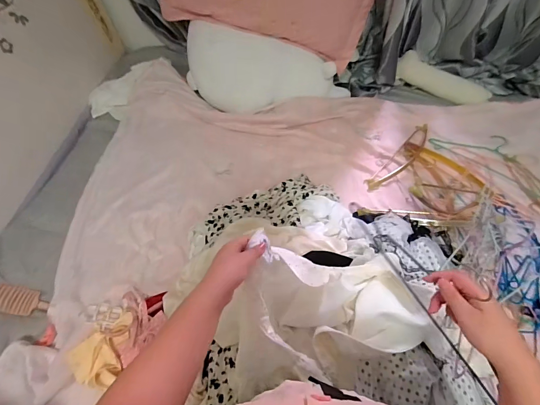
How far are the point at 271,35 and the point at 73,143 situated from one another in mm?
837

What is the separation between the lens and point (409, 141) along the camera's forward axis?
46.99 inches

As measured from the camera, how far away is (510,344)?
349 millimetres

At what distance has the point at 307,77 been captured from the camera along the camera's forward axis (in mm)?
1259

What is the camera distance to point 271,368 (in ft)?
1.90

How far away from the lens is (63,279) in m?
0.94

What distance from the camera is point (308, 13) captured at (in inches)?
44.90

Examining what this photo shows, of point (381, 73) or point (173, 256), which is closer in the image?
point (173, 256)

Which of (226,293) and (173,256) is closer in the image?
(226,293)

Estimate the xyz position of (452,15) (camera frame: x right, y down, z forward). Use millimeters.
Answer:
(645, -662, 1162)

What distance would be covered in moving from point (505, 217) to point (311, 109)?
2.466ft

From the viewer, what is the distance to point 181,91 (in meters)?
1.30

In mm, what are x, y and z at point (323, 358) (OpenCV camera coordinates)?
(98, 285, 601)

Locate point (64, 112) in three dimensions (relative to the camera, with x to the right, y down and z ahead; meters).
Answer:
(-0.760, -0.332, 1.218)

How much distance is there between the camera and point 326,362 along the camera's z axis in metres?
0.60

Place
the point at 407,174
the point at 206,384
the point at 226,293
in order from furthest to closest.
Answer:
the point at 407,174
the point at 206,384
the point at 226,293

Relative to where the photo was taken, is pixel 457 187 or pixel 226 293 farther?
pixel 457 187

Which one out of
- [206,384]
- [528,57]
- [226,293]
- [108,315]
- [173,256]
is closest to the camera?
[226,293]

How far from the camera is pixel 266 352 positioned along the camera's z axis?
0.57 meters

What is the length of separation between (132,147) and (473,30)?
124.0cm

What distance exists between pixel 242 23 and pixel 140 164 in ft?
2.02

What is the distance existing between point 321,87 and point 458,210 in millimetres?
662

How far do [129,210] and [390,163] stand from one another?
2.943ft
